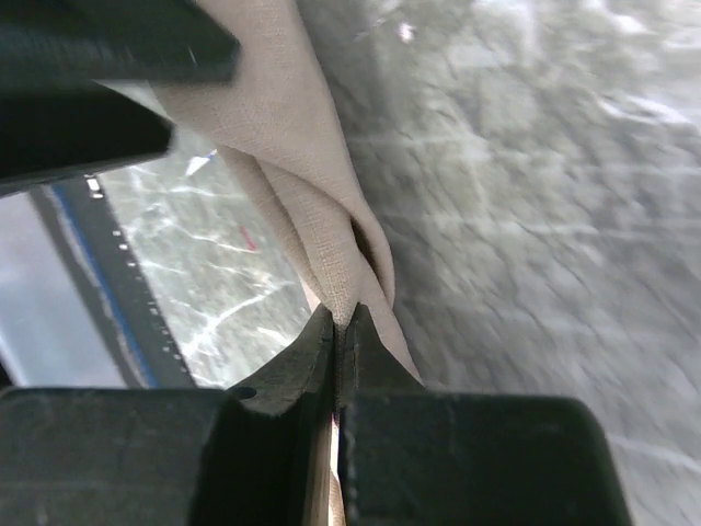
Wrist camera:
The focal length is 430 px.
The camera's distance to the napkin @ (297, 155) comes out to 13.7 cm.
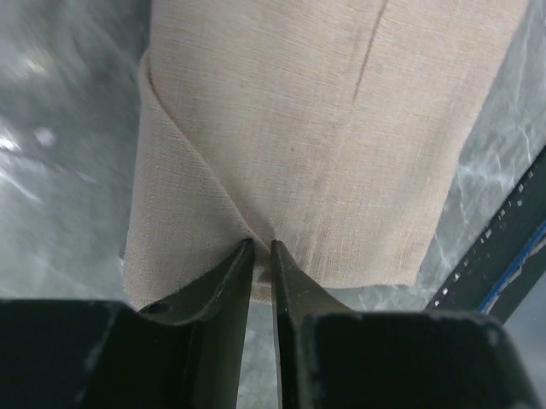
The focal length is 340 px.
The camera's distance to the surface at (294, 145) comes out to 14.0 cm.
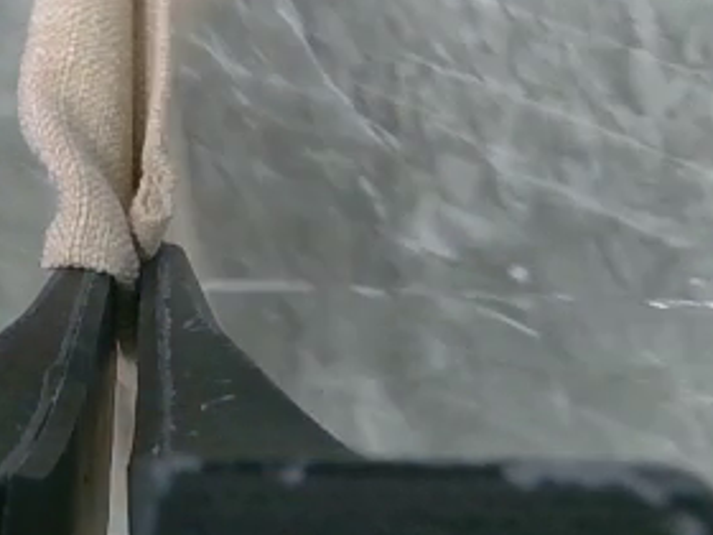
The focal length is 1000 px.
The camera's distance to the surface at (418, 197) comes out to 39.9 cm.
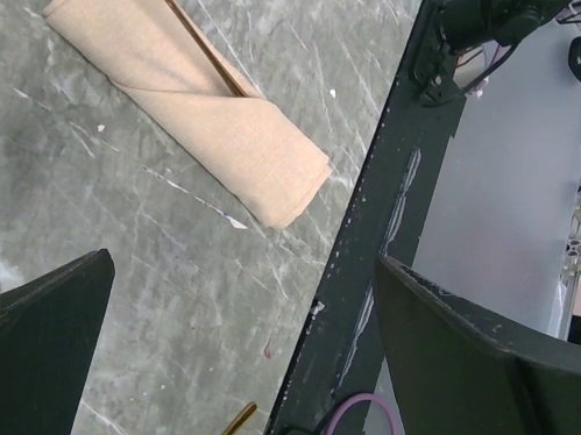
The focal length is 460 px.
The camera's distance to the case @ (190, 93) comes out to 34.3 cm.
